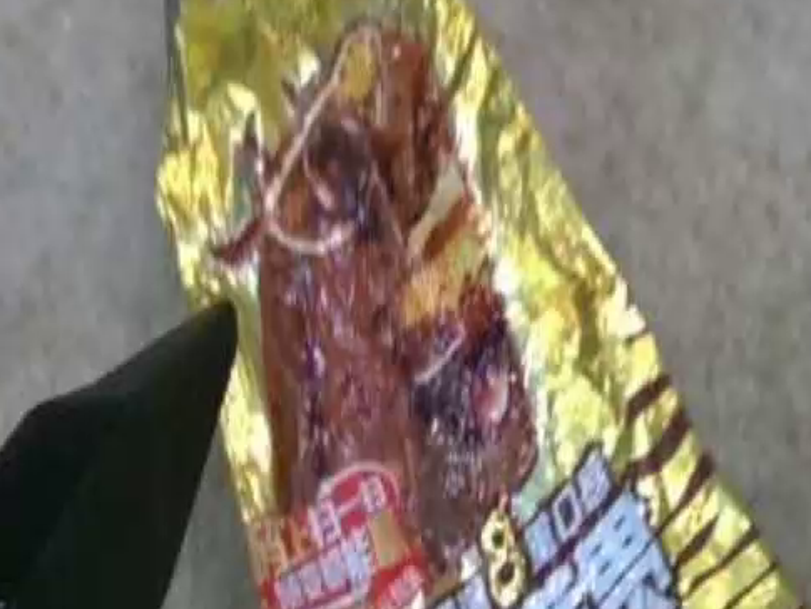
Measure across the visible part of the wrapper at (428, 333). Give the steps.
Actual size ≈ 7.3 cm
Opposite edges: (224, 448), (599, 238)
Size in pixels = √((599 - 224)² + (448 - 238)²) = 430 px
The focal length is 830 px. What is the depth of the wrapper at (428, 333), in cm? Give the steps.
Depth = focal length · actual size / size in pixels = 830 · 7.3 / 430 = 14.1 cm
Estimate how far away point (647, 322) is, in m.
0.161
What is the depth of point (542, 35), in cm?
19.5
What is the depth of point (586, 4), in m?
0.200
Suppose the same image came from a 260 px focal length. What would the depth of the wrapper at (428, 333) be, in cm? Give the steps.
Depth = focal length · actual size / size in pixels = 260 · 7.3 / 430 = 4.4 cm
